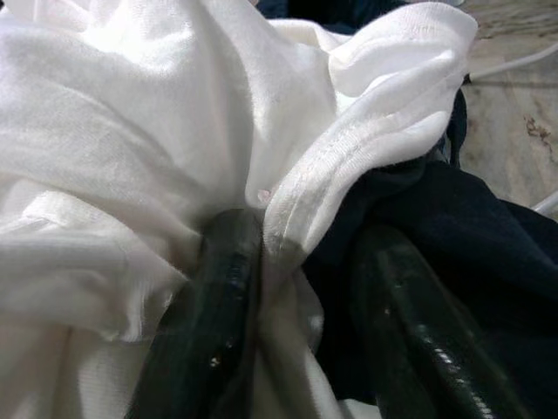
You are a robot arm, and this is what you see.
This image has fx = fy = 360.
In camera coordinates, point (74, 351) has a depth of 7cm.
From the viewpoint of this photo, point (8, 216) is 7cm away.
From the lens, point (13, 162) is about 7cm away.
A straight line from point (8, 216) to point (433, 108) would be 10cm long.
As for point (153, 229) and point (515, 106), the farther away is point (515, 106).
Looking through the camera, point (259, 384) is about 8cm away.
